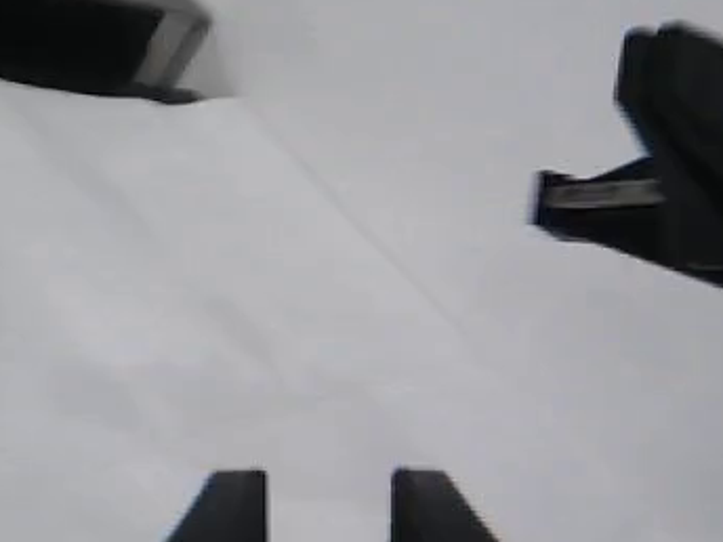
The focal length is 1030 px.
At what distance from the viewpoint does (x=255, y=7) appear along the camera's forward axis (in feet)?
2.973

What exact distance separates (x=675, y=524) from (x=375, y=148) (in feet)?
1.202

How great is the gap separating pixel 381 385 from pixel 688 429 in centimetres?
22.2

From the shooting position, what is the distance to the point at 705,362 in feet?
2.394

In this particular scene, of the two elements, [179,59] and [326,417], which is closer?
[326,417]

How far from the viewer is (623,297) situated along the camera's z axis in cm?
75.4

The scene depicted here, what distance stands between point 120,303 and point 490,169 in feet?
1.105

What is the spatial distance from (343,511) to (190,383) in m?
0.107

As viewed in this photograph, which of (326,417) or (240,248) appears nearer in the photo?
(326,417)

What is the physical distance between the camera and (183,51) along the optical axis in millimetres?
927

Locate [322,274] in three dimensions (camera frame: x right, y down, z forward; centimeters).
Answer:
(-2.9, 0.2, 77.2)

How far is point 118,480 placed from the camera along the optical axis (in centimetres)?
46.7

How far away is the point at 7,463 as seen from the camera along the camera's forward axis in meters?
0.434

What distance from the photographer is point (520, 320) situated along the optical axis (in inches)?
31.39

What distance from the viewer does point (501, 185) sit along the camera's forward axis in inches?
31.39

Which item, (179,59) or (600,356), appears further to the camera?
(179,59)

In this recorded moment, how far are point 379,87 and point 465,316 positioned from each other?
20.0 cm

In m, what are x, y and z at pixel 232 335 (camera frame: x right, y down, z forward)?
(-0.079, 0.039, 0.627)

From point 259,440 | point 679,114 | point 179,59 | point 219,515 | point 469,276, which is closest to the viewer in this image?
point 219,515

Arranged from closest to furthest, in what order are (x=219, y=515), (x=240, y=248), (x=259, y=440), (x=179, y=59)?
(x=219, y=515) → (x=259, y=440) → (x=240, y=248) → (x=179, y=59)

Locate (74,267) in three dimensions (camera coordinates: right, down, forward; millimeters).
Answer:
(-162, -2, 578)

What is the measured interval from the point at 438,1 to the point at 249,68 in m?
0.192

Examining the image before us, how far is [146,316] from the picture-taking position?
586 mm
